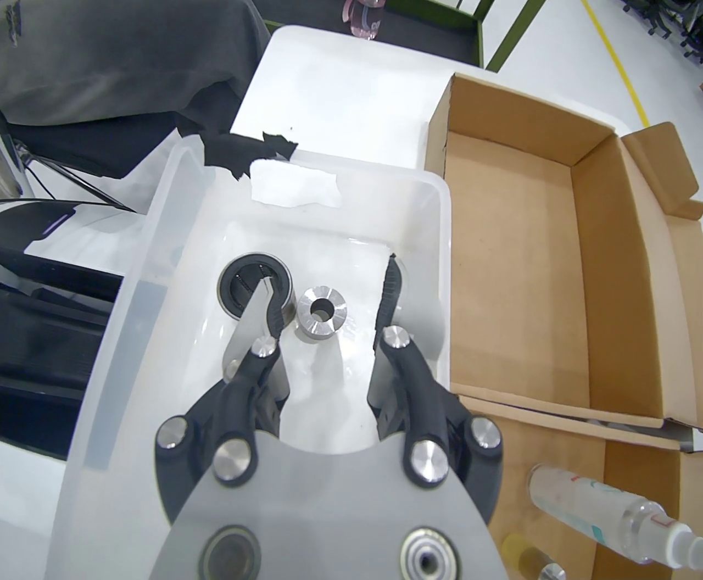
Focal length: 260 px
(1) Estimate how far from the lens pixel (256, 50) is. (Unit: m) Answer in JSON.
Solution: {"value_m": 0.380}
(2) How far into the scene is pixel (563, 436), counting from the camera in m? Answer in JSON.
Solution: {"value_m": 0.237}
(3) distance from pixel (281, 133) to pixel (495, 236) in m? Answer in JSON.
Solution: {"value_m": 0.279}
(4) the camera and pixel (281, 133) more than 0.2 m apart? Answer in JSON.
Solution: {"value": true}
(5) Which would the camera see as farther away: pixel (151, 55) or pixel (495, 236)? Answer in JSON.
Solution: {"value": "pixel (151, 55)"}
